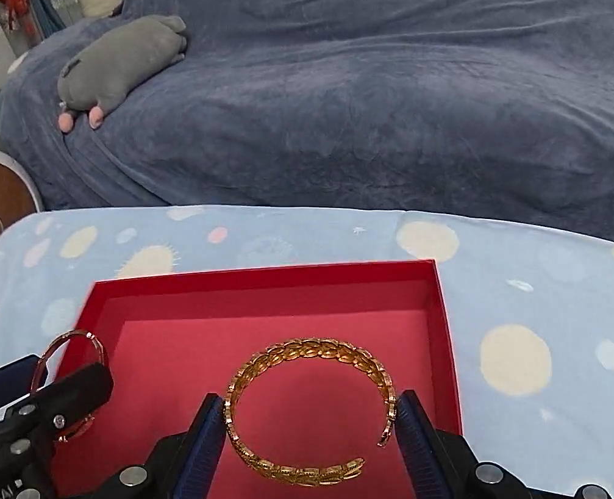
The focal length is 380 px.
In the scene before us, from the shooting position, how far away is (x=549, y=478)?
0.491 feet

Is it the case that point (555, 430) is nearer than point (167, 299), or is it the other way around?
point (555, 430)

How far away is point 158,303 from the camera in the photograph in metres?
0.263

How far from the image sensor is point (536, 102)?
0.569 m

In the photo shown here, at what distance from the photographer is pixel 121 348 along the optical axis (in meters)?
0.263

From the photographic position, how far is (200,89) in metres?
0.803

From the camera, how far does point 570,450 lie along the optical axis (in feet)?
0.515

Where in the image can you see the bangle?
(103, 354)

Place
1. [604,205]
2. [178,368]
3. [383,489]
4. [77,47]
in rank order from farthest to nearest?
1. [77,47]
2. [604,205]
3. [178,368]
4. [383,489]

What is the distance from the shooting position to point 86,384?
0.127 meters

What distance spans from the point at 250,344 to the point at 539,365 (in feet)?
0.634

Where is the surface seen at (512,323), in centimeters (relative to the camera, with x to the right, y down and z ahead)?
(14.0, 4.6, 22.7)

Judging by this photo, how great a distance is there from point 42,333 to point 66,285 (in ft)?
0.198

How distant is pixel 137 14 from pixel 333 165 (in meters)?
1.112

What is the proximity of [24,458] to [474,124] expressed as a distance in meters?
0.710

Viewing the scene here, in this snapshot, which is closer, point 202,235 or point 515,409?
point 515,409

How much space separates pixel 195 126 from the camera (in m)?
0.770

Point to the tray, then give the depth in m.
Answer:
(261, 277), 0.235 m

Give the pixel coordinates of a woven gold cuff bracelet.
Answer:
(309, 414)

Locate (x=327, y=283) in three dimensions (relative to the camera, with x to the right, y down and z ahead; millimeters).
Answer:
(13, 21, 236)
